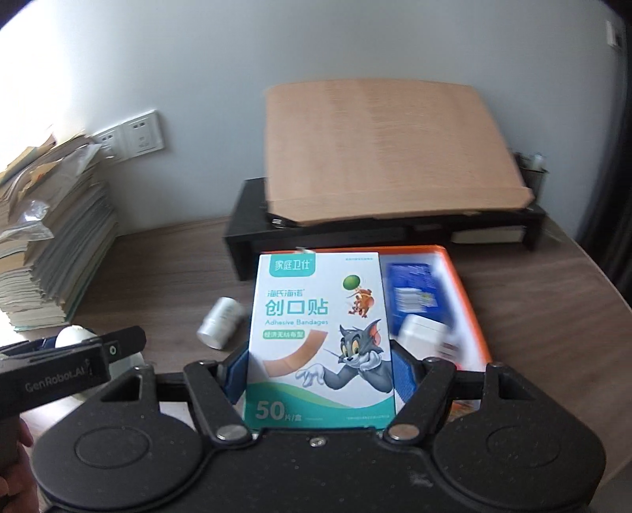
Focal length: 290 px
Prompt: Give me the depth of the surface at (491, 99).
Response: approximately 0.428 metres

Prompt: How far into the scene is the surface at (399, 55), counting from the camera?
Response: approximately 0.388 metres

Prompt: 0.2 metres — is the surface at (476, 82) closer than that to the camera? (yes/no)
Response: no

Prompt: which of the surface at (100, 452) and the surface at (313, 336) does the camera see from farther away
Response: the surface at (313, 336)

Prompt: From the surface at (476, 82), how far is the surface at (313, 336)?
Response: approximately 0.573 metres

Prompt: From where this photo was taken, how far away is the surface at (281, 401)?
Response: approximately 0.110 metres

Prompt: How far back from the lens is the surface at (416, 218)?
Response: approximately 0.357 metres

